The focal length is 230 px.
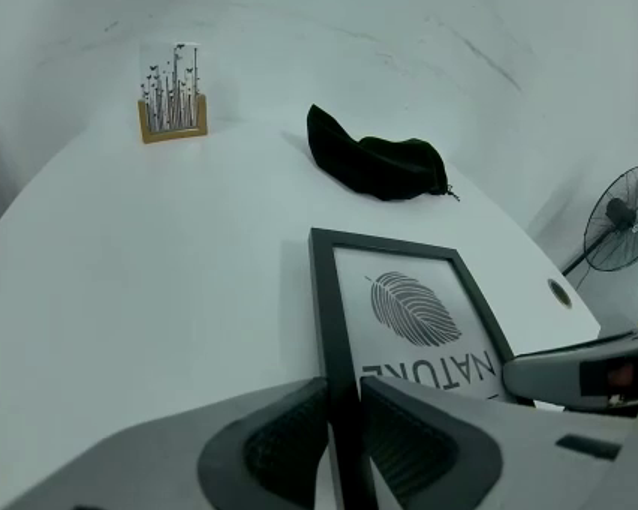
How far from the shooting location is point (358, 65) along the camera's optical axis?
385 millimetres

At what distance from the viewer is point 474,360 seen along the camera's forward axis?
0.125 metres

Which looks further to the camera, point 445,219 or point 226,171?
point 445,219

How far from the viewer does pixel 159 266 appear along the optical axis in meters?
0.162

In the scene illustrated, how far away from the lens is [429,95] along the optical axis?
0.457 m

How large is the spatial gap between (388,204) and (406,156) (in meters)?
0.110

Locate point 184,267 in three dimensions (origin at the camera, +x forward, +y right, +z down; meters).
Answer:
(0.167, -0.106, 0.009)

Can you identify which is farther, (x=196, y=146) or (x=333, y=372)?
(x=196, y=146)

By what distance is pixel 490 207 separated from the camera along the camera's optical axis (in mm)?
450

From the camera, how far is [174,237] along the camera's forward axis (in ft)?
0.603

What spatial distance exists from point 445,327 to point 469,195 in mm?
452

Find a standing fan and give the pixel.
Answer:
(626, 221)

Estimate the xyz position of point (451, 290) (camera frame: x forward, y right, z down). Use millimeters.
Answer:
(155, 101, 26)

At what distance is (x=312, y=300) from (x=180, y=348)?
3.87 inches

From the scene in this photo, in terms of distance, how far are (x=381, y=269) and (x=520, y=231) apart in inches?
19.76

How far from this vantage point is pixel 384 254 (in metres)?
0.163

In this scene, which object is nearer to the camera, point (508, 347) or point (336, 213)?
point (508, 347)

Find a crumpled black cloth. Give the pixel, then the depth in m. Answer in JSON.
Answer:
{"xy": [375, 167], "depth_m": 0.299}

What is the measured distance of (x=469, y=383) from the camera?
0.383ft
